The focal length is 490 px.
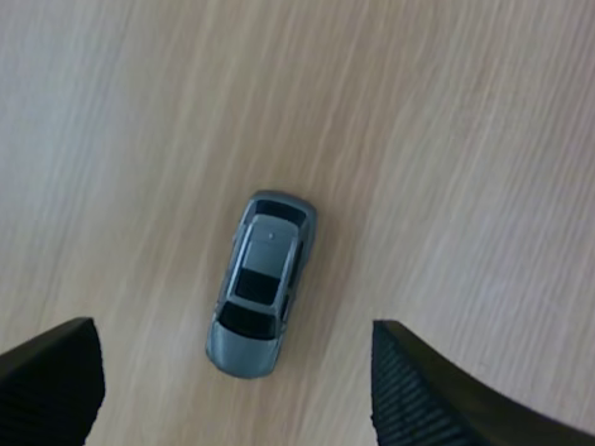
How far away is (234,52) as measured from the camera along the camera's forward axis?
17.5 centimetres

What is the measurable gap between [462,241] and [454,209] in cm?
1.3

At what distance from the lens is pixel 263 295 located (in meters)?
0.164

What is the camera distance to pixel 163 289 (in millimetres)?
185

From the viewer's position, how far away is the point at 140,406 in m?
0.190

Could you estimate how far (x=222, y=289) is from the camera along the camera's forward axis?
16.8cm

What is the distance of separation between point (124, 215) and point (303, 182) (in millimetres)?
68

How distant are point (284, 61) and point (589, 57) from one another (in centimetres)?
11.2

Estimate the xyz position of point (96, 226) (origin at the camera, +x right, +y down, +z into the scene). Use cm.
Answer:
(-7.5, 0.1, 18.2)

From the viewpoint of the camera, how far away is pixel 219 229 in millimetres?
182

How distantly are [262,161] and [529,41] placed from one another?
10.7cm

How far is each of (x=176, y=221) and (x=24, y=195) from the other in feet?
0.189

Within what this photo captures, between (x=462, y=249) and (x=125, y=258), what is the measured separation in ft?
0.415

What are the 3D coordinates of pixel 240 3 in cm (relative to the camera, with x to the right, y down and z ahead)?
(-2.0, -7.9, 17.3)

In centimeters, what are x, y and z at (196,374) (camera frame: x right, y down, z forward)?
(-3.9, 5.8, 18.9)

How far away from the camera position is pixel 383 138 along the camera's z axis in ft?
0.588

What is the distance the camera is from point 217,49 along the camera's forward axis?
0.174 m

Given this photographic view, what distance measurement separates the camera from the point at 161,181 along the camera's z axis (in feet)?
0.591
